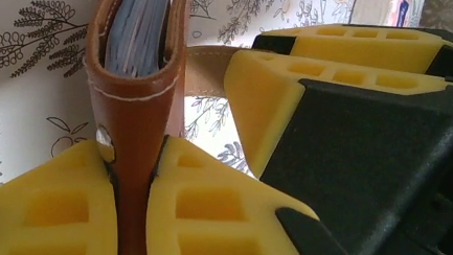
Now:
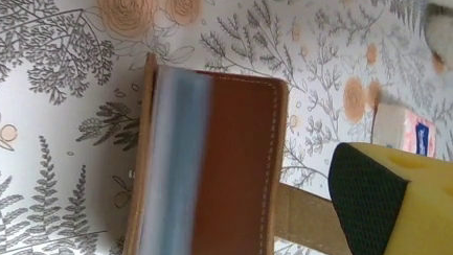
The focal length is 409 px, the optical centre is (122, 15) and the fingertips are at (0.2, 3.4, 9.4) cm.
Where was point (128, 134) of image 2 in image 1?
[72, 50]
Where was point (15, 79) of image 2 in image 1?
out of view
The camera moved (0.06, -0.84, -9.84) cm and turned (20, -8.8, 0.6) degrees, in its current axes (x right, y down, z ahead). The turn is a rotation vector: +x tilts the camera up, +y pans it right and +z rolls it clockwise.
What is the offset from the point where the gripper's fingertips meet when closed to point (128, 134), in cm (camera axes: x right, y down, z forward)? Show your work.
Same point in image 1: (72, 50)
Lens distortion: small
Corrected for the turn = (72, 50) rotated by (-20, 8.8, -0.6) degrees = (135, 204)
Parallax in y = 204 − 134 = 70 px
Pixels from centre = 204 − 15 = 189 px
Depth = (focal length × move down − pixels from centre × move ahead) / parallax = (409 × (-0.84) − 189 × (-9.84)) / 70 = (-343.56 − (-1859.76)) / 70 = 1516.2 / 70 = 21.7 cm
Right of the camera = (x − centre x) × depth / focal length = (128 − 122) × 21.7 / 409 = 0.3 cm
Down from the camera = (y − centre y) × depth / focal length = (134 − 15) × 21.7 / 409 = 6.3 cm
From the fingertips = (right, down, depth) − fingertips = (0.3, 6.3, 21.7) − (0.2, 3.4, 9.4) = (0.1, 2.9, 12.3) cm
Between the fingers? no
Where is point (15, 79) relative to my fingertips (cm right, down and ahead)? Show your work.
Same point in image 1: out of view, so can't triangulate
Depth ≈ 18.3 cm
Right of the camera = (x − centre x) × depth / focal length = (15 − 122) × 18.3 / 409 = -4.8 cm
Down from the camera = (y − centre y) × depth / focal length = (79 − 15) × 18.3 / 409 = 2.9 cm
From the fingertips = (right, down, depth) − fingertips = (-4.8, 2.9, 18.3) − (0.2, 3.4, 9.4) = (-5.0, -0.5, 8.9) cm
Between the fingers? no
